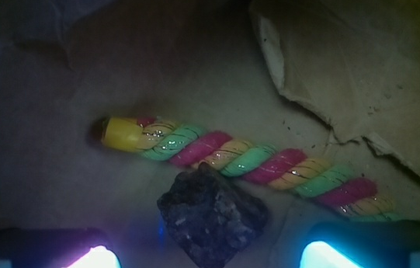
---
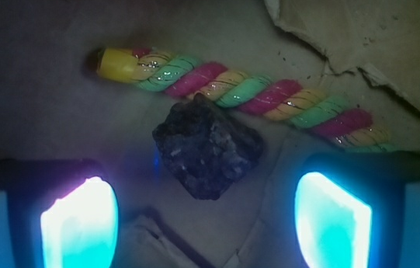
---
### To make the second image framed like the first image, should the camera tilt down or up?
up

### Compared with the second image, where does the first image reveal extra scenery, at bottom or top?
top

